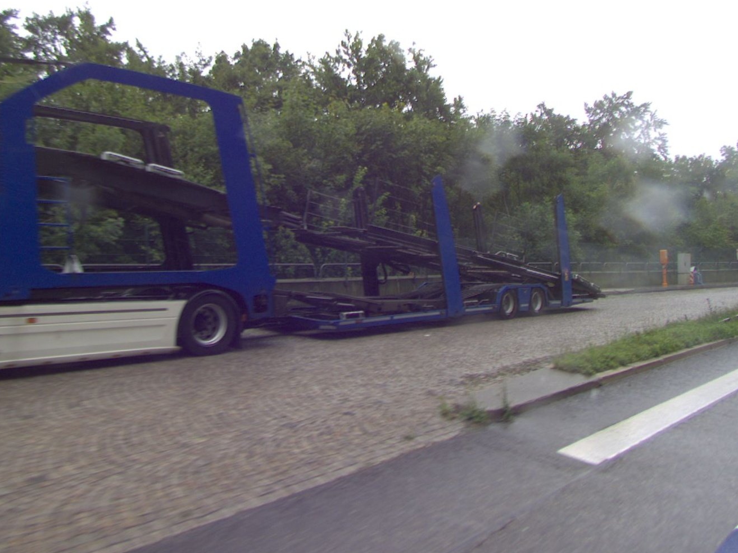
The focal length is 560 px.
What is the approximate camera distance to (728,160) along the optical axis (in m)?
74.3

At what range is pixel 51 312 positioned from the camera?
6.50 metres

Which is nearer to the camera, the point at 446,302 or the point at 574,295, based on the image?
the point at 446,302

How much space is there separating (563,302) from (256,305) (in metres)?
9.88

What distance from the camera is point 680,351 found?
28.3 feet

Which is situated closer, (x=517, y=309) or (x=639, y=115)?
(x=517, y=309)

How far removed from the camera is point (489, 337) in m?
10.6

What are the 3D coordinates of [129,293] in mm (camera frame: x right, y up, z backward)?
(-3944, -272, -8821)

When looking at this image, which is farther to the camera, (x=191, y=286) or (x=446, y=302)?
(x=446, y=302)

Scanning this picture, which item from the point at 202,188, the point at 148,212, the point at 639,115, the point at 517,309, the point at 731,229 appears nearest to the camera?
the point at 202,188

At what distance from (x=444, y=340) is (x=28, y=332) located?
6.60 metres

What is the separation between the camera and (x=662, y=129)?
5176 centimetres

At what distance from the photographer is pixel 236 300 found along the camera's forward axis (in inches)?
342

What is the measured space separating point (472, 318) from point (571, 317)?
2.50 metres

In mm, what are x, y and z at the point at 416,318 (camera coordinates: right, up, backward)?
(921, -810, -11525)

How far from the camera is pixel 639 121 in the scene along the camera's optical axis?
5100cm

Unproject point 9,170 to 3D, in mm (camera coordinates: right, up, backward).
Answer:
(-4235, 1191, -6105)

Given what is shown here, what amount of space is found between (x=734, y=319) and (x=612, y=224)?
2557 centimetres

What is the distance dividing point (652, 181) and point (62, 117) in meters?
37.2

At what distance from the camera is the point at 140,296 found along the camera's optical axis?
26.6ft

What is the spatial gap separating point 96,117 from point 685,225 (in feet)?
150

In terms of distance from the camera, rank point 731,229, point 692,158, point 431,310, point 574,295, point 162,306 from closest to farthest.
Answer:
point 162,306
point 431,310
point 574,295
point 731,229
point 692,158

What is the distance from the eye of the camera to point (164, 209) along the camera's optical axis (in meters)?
9.91
